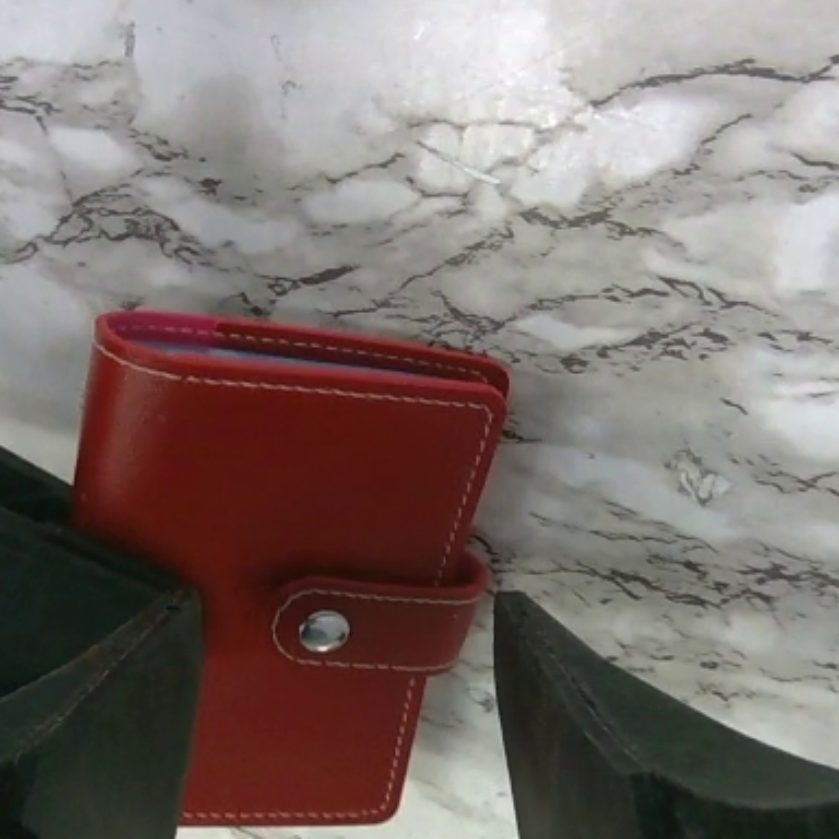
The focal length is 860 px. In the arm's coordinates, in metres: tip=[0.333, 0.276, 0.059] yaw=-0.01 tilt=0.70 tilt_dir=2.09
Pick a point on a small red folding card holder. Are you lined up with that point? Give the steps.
Small red folding card holder: at (296, 466)
Going straight down, the gripper lands at: (377, 584)
Gap right in the image: about -0.009 m
Gap up in the image: about 0.025 m
Image right, in the arm's axes = (cos(yaw), sin(yaw)) = (cos(-0.01), sin(-0.01)) = (1.000, -0.010)
Image up, in the arm's axes = (-sin(yaw), cos(yaw)) = (0.010, 1.000)
Move = gap right * image right + gap up * image up = -0.009 * (1.000, -0.010) + 0.025 * (0.010, 1.000) = (-0.009, 0.025) m
Target = tip + move = (0.333, 0.276) + (-0.009, 0.025) = (0.324, 0.301) m
Length of the move = sqrt((-0.009)^2 + 0.025^2) = 0.027 m
Lined up (within 0.02 m)? 0.027 >= 0.02, so no
